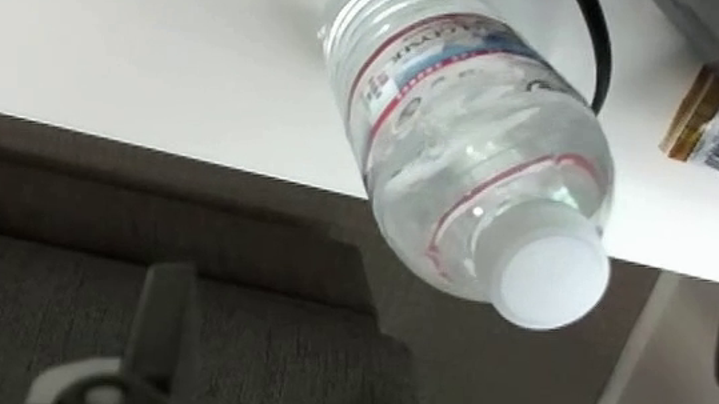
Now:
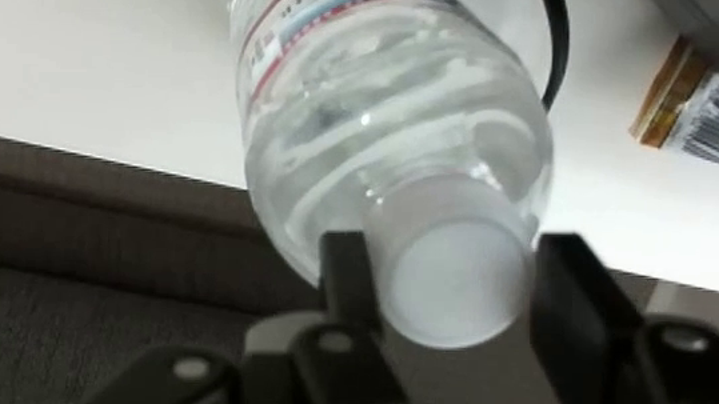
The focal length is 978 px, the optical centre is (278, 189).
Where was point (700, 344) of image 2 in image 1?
on the gripper
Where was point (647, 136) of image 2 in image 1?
[674, 151]
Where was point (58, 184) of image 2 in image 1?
[94, 166]
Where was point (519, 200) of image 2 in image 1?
[591, 216]
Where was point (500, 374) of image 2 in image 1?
[509, 356]
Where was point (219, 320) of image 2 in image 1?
[252, 299]
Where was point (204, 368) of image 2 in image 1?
on the gripper
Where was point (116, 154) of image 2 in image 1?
[210, 155]
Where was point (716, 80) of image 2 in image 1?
out of view
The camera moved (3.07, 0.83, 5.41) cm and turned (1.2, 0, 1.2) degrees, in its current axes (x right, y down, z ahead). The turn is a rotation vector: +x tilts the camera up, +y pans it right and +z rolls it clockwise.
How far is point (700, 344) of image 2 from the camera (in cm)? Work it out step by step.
Match in image 1: it moves with the camera, so can't triangulate
Estimated depth ≈ 12.7 cm
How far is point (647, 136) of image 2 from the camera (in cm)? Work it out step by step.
Match in image 1: (674, 151)
Lens distortion: small
With the camera's turn undone = (674, 151) rotated by (-1.2, 0, -1.2) degrees = (673, 163)
Parallax in y = 163 − 136 = 27 px
Pixels from centre = 163 − 189 = -26 px
Depth = (focal length × move down − pixels from centre × move ahead) ÷ parallax = (978 × 0.83 − (-26) × 5.41) ÷ 27 = (811.74 − (-140.66)) ÷ 27 = 952.4 ÷ 27 = 35.3 cm
